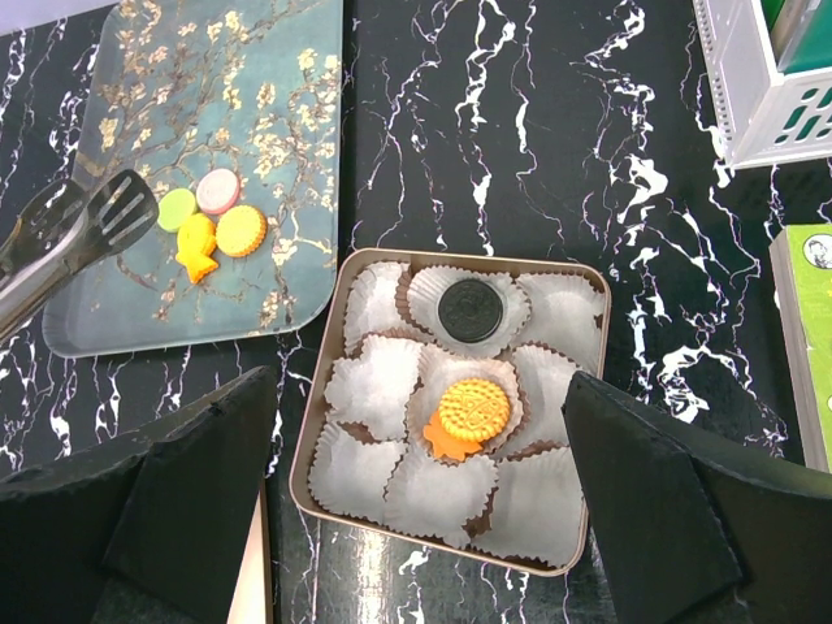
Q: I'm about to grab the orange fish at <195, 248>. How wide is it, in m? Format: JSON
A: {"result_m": 0.034}
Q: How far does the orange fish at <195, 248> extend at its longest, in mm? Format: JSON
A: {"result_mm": 63}
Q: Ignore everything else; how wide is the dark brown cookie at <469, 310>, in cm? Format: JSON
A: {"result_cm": 4.4}
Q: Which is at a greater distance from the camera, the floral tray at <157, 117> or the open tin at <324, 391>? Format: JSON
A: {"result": "floral tray"}
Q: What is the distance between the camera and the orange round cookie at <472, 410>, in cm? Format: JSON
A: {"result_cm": 34.4}
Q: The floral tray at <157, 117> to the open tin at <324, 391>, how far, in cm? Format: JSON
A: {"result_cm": 38.5}
